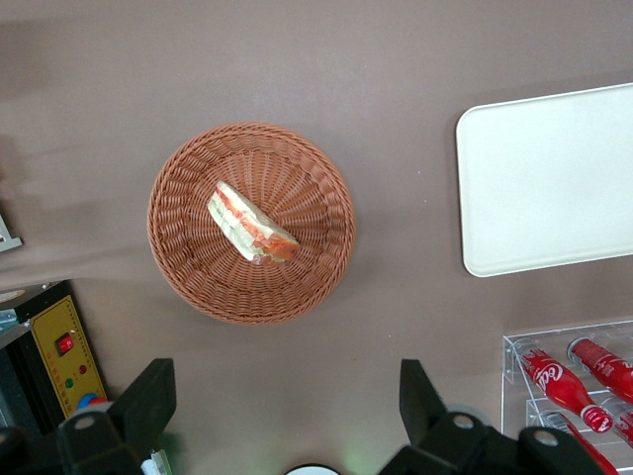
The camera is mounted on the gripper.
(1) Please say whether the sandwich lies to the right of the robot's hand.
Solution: no
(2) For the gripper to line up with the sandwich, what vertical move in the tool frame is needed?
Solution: For the arm to point straight at the sandwich, its up/down shift in the gripper's own frame is 2.0 centimetres up.
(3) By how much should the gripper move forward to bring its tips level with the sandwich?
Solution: Ignoring sideways offset, the sandwich is ahead of the fingertips along the tool axis by 33.5 centimetres.
